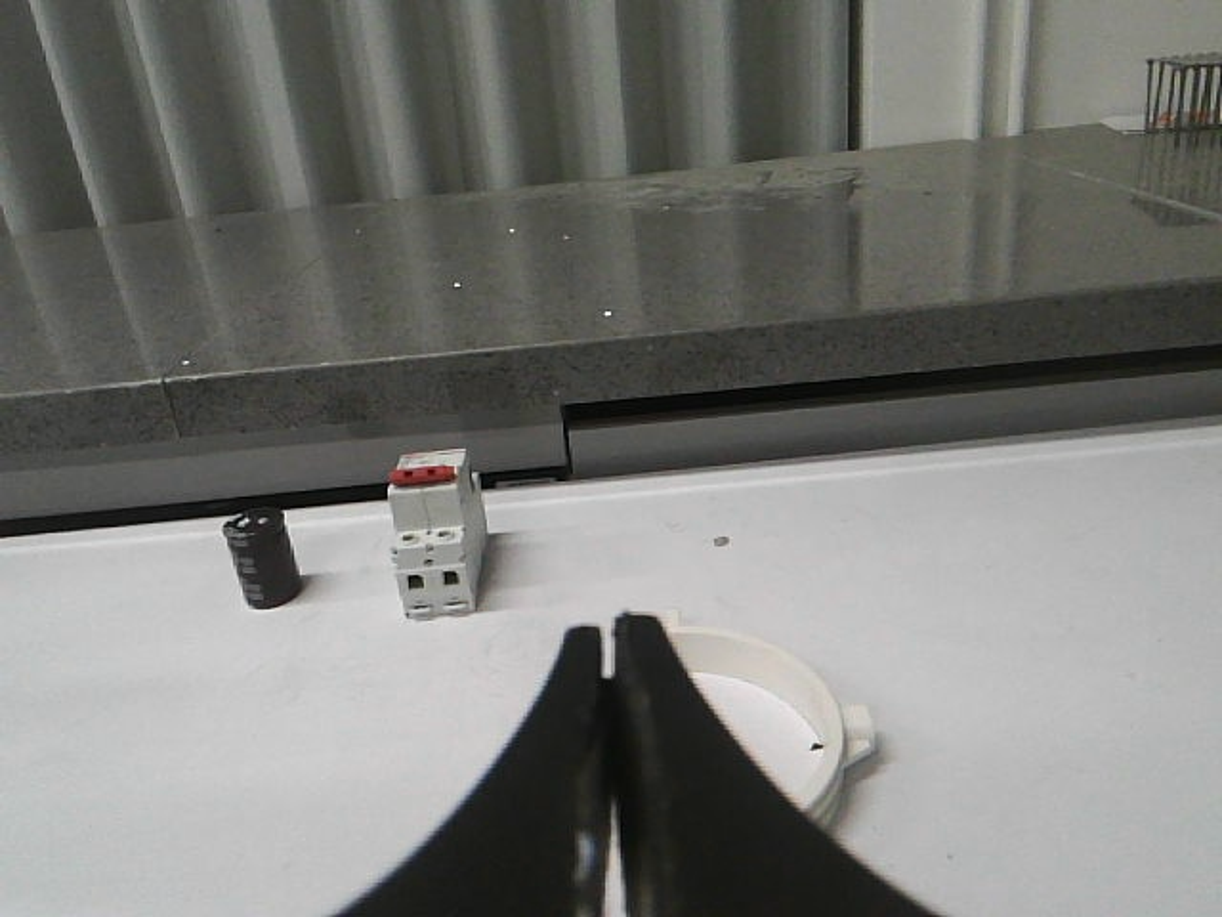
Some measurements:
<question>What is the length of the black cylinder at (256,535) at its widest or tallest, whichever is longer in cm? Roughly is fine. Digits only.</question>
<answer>5</answer>
